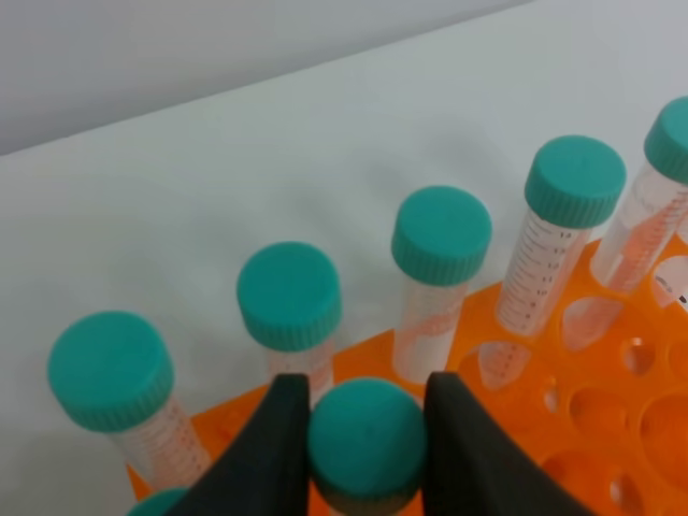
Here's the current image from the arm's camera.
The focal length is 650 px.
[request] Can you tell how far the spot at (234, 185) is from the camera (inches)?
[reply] Close to 13.8 inches.
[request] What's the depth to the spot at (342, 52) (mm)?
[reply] It's roughly 424 millimetres from the lens.
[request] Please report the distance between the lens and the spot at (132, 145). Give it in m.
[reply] The spot at (132, 145) sits about 0.366 metres away.
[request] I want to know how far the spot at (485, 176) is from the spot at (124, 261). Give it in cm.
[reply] I'd say 19.3 centimetres.
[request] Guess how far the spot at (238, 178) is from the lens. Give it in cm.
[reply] That's 35.4 centimetres.
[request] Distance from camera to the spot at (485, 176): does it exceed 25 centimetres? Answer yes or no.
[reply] Yes.
